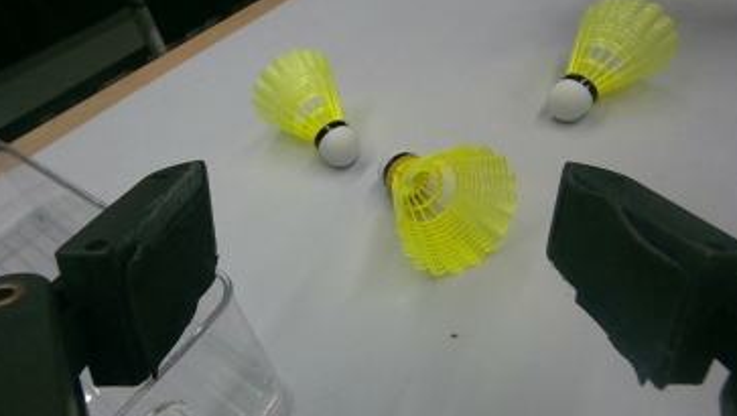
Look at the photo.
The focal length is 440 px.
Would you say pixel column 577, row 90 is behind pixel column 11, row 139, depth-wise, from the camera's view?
no
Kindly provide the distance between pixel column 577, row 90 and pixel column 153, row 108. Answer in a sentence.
I'd say 0.352 m.
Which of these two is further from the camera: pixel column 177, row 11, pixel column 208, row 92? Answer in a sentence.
Pixel column 177, row 11 is deeper.
